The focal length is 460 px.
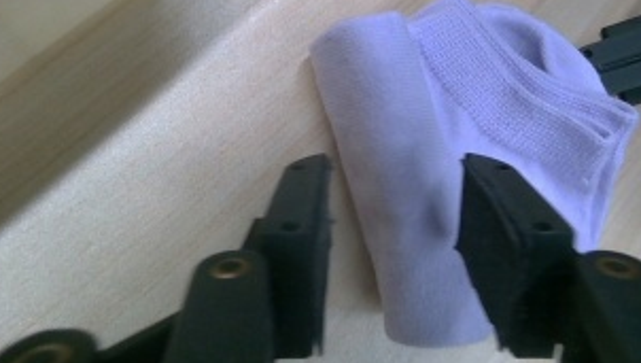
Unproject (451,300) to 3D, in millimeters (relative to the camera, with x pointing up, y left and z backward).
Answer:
(-26, -29, -101)

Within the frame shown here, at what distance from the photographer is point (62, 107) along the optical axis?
11.4cm

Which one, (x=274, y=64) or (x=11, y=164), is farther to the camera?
(x=274, y=64)

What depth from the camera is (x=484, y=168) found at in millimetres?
89

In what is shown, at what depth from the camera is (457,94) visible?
128 millimetres

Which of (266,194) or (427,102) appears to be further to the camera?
(266,194)

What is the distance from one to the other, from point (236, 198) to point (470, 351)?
88 millimetres

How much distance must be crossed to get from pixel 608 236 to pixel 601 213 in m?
0.05

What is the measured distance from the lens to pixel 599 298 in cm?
5.9

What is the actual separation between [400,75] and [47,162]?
0.09m

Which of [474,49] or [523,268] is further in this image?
[474,49]

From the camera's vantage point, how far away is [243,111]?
128 mm

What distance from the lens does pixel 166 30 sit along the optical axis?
12.3 centimetres

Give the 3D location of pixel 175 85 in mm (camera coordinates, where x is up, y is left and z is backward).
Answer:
(25, 38, -123)

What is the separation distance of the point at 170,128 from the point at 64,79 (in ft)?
0.09

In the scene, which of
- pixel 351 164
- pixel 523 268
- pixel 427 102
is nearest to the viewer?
pixel 523 268

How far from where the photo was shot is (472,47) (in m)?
0.13

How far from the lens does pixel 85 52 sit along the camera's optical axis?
11.6 cm

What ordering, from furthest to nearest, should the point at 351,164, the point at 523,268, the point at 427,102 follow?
1. the point at 351,164
2. the point at 427,102
3. the point at 523,268

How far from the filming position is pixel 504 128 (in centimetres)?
12.7

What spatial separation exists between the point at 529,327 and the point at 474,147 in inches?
2.29

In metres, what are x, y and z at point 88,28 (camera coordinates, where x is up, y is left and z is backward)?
(0.038, 0.058, -0.117)
